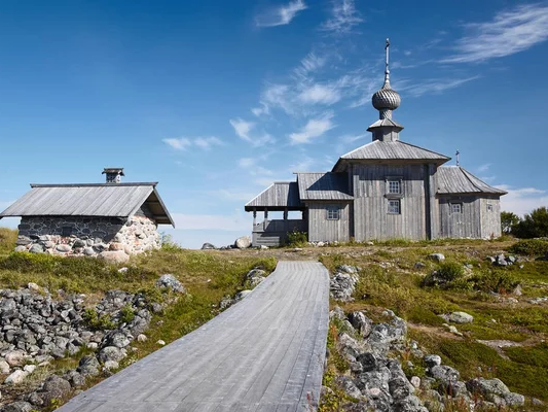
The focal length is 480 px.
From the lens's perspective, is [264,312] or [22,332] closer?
[264,312]

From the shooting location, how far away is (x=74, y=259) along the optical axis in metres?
20.5

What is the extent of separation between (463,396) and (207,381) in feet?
15.5

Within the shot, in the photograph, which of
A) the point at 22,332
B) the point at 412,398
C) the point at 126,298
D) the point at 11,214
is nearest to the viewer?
the point at 412,398

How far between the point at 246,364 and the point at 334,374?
5.56 feet

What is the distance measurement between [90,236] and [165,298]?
8.44 metres

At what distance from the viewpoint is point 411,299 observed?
1646 centimetres

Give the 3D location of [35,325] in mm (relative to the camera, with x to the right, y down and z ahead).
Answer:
(-7073, 3554, 14375)

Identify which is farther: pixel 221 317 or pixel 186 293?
pixel 186 293

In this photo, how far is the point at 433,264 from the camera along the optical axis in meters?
22.4

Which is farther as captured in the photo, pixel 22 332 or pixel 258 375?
pixel 22 332

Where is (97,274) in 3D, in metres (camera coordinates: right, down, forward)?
(-6.96, 2.69, 19.07)

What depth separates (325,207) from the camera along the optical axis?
32.4 m

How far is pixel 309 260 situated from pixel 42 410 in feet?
53.9

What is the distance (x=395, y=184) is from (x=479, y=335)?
19812mm

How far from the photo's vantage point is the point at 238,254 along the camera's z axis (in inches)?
1047

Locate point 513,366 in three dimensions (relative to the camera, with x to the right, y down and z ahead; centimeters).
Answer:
(584, 390, 1175)

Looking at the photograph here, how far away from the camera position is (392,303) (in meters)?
15.9

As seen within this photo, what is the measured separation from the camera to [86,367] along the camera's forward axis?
33.4 ft

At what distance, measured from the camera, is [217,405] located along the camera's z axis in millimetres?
5894

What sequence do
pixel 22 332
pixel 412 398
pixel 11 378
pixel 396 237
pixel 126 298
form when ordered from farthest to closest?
pixel 396 237, pixel 126 298, pixel 22 332, pixel 11 378, pixel 412 398

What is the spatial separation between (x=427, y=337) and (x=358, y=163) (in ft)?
67.8

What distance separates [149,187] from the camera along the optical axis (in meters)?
24.4
